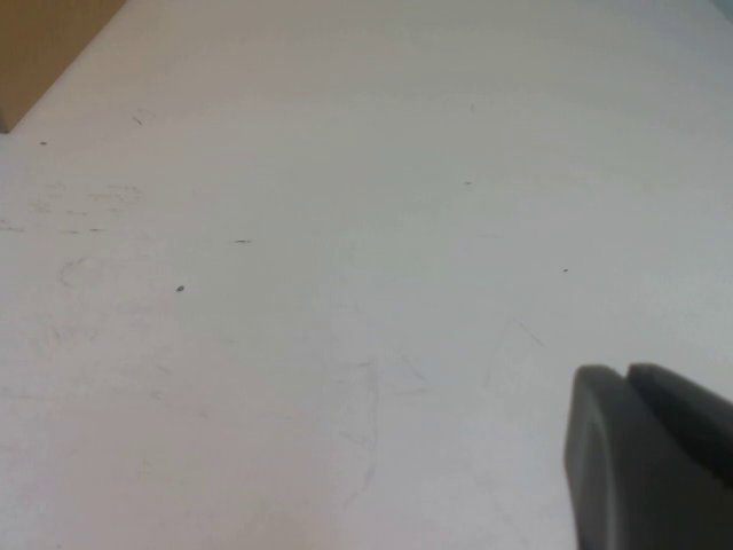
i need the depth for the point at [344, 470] 10.6 inches
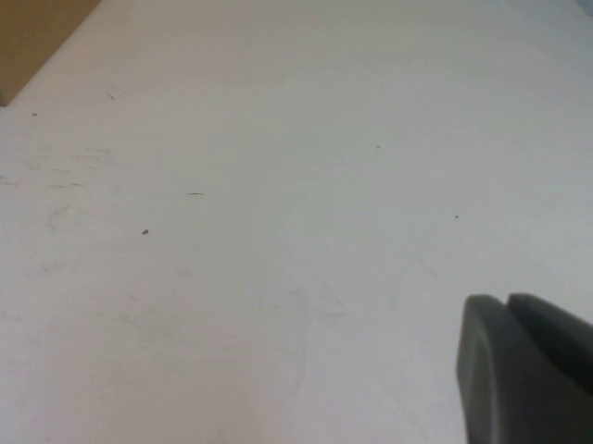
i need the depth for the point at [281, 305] 11.9 inches
